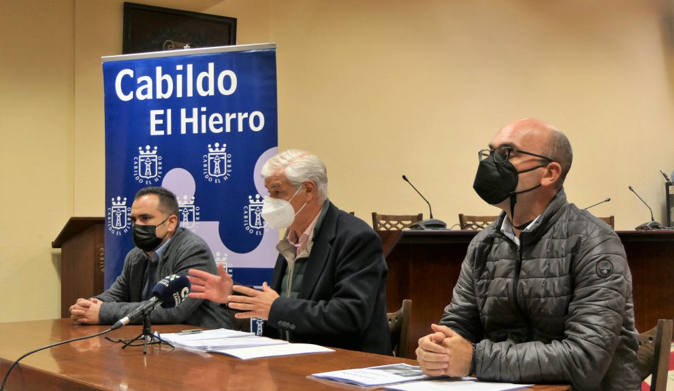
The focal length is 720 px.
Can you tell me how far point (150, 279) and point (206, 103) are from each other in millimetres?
970

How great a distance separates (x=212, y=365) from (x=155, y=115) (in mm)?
2118

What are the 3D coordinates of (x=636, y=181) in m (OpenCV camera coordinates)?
(3.75, -0.18, 9.05)

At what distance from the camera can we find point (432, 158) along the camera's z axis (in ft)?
24.6

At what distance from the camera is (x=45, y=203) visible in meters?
5.94

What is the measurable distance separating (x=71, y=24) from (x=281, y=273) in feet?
13.9

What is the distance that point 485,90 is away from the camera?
7.84 metres

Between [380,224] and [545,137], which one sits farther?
[380,224]

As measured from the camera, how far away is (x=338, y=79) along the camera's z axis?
7102mm

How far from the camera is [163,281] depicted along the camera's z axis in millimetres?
2256

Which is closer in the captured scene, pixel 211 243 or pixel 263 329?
pixel 263 329

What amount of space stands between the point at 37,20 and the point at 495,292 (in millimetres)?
5200

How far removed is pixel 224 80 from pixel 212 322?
1267 mm

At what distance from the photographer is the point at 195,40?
6543 millimetres

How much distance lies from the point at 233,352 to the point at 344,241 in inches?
25.8

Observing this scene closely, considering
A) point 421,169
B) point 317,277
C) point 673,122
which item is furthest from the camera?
point 673,122

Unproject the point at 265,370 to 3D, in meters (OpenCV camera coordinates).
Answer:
(-0.17, 0.43, 1.76)

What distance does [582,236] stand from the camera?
1.82 m

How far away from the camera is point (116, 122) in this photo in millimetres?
3752

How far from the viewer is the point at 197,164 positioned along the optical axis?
142 inches

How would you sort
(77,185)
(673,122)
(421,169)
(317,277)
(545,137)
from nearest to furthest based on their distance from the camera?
(545,137) < (317,277) < (77,185) < (421,169) < (673,122)

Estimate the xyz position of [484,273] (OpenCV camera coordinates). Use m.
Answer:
(0.41, 0.22, 2.00)
